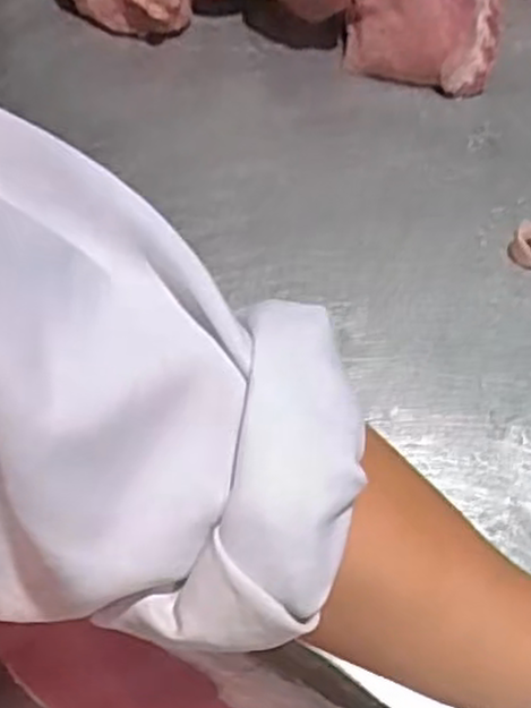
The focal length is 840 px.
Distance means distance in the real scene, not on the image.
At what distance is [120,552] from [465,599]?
0.124 meters

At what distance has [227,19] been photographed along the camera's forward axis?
0.782m

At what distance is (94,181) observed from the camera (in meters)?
0.262

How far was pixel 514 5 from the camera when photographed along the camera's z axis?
82.0cm

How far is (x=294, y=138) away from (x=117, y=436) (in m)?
0.527

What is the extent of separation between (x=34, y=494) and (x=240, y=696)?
0.254m

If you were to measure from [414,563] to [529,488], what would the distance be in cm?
30.5

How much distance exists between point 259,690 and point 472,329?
1.037 ft

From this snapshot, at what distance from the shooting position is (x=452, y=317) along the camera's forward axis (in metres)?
0.635

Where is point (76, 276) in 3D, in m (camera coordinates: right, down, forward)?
(-0.053, -0.020, 0.251)

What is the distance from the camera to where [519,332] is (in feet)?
2.068

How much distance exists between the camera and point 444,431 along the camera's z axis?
0.583m

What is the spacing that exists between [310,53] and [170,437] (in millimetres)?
594

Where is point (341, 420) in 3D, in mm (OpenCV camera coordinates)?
(24, 22, 262)

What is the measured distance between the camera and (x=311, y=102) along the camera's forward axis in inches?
29.39

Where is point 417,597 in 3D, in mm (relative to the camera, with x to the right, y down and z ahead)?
(53, 85, 283)

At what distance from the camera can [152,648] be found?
1.455 feet

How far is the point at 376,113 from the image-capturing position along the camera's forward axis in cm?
74.6
